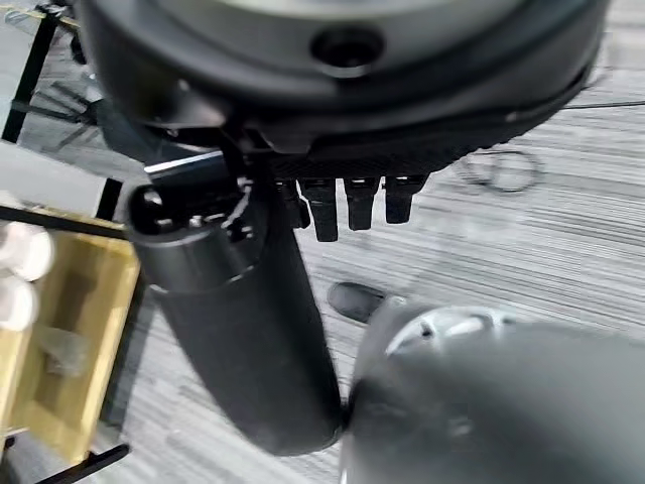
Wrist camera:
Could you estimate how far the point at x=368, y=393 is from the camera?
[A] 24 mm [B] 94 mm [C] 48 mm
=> [B] 94 mm
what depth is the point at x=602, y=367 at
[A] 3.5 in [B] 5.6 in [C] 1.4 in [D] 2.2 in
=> [A] 3.5 in
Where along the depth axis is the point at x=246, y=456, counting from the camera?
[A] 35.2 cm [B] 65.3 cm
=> [B] 65.3 cm
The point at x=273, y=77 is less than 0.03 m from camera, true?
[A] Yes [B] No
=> [B] No
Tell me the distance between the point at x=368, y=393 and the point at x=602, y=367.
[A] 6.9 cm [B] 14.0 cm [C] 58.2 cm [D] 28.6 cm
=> [A] 6.9 cm
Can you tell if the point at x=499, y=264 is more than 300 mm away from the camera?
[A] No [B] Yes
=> [B] Yes
